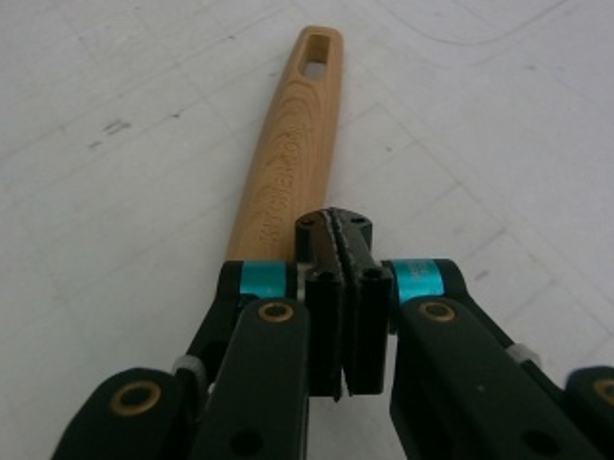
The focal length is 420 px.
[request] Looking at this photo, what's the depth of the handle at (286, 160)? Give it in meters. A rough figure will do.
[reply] Somewhere near 0.11 meters.
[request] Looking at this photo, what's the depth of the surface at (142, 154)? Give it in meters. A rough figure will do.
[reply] Somewhere near 0.14 meters.
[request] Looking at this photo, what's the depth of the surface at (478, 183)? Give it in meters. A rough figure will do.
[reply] Somewhere near 0.14 meters.
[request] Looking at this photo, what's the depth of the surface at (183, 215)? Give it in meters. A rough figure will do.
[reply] Somewhere near 0.13 meters.
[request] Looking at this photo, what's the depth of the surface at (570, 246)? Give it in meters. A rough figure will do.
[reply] Somewhere near 0.13 meters.
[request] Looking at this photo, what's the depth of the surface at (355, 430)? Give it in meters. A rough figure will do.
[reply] Somewhere near 0.11 meters.
